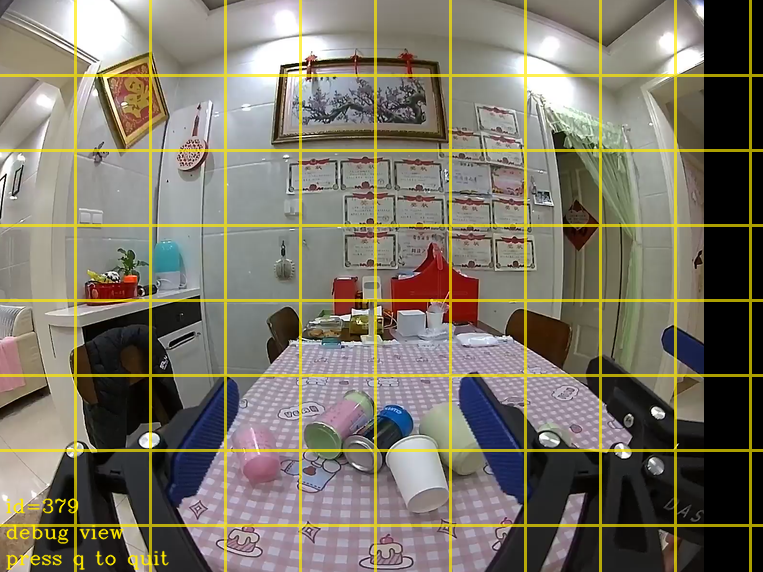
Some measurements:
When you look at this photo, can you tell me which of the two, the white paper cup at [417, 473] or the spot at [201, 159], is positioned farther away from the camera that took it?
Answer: spot at [201, 159]
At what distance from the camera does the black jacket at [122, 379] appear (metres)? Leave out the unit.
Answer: 0.727
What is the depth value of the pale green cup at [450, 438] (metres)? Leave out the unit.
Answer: 0.349
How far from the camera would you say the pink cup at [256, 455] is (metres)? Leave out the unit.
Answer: 0.326
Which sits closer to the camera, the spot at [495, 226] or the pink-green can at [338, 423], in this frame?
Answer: pink-green can at [338, 423]
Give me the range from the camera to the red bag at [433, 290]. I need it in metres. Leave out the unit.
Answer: 1.306
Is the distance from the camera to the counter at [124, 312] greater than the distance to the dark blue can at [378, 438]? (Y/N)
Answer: Y
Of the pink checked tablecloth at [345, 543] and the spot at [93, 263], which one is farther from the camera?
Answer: spot at [93, 263]
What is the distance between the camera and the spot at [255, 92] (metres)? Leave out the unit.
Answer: 1.455
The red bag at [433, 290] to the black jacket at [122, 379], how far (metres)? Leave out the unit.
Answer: 1.299
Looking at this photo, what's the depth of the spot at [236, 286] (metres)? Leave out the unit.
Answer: 1.559
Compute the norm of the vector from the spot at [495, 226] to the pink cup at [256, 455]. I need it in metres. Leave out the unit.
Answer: 1.556
